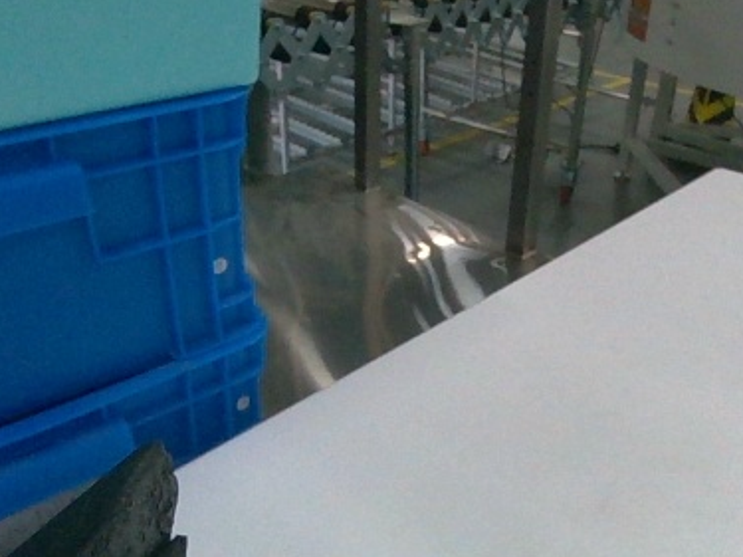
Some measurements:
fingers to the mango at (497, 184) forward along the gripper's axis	no mango in view
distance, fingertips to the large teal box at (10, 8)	35.3 centimeters
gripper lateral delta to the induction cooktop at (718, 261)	can't see any induction cooktop
